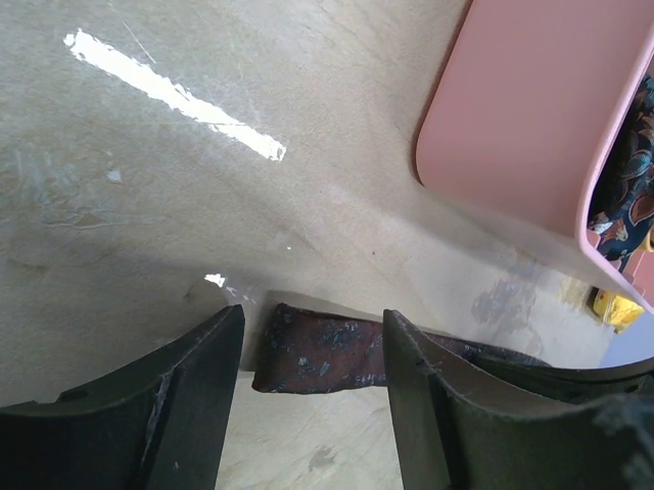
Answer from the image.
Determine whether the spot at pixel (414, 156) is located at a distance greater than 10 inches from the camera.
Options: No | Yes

No

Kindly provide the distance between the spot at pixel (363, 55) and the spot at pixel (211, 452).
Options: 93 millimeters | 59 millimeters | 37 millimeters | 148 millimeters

148 millimeters

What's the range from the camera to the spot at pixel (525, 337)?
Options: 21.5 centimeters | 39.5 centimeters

39.5 centimeters

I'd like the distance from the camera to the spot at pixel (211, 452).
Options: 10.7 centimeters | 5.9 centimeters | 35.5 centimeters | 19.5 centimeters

10.7 centimeters

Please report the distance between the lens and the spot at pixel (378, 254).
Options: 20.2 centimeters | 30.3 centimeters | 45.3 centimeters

20.2 centimeters

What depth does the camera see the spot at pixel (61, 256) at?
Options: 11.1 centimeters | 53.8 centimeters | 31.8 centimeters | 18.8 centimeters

11.1 centimeters

